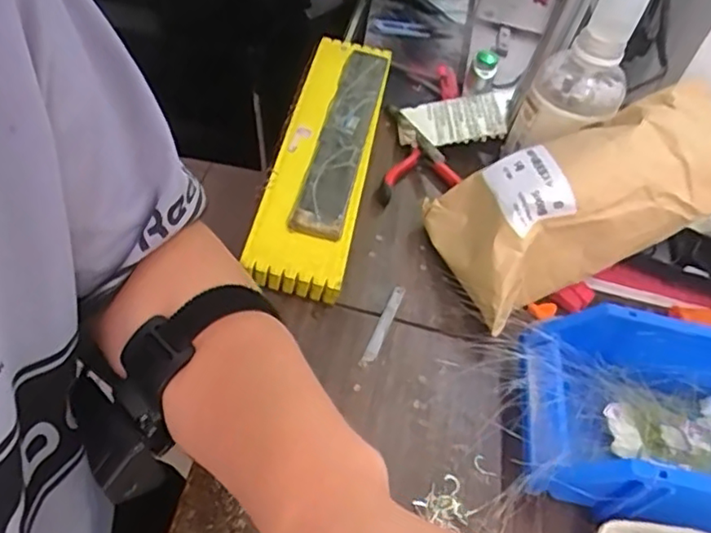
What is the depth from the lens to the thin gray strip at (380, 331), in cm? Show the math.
Edges: (400, 286), (365, 366)
Real span across the view ≈ 6.8 cm
Span in the image = √((400 - 365)² + (366 - 286)²) = 87 px
Focal length ≈ 630 px
Distance = focal length × real span / span in the image = 630 × 6.8 / 87 = 49.2 cm
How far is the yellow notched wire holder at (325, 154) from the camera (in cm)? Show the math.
Edges: (343, 41), (288, 294)
Real span across the view ≈ 24.9 cm
Span in the image = √((343 - 288)² + (294 - 41)²) = 259 px
Distance = focal length × real span / span in the image = 630 × 24.9 / 259 = 60.6 cm
